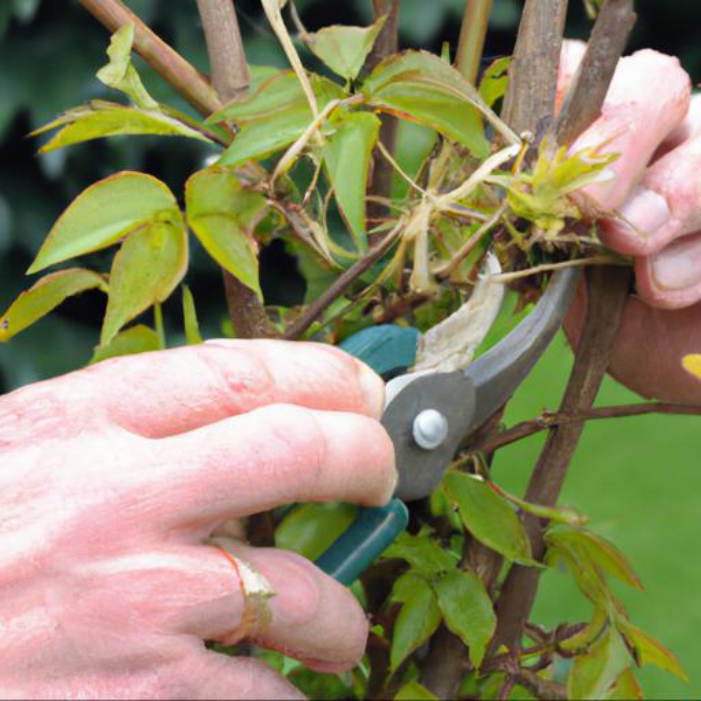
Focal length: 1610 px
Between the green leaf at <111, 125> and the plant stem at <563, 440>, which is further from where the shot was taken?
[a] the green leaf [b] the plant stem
[b] the plant stem
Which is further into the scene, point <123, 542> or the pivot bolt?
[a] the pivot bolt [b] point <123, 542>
[a] the pivot bolt
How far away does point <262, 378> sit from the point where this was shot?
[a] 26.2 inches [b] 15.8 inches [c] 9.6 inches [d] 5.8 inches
[b] 15.8 inches
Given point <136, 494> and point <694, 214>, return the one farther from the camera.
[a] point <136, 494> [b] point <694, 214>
[b] point <694, 214>
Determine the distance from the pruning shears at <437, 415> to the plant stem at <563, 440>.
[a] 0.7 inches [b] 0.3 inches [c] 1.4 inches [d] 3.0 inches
[d] 3.0 inches
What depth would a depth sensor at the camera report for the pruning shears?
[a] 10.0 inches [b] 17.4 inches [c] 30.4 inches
[b] 17.4 inches
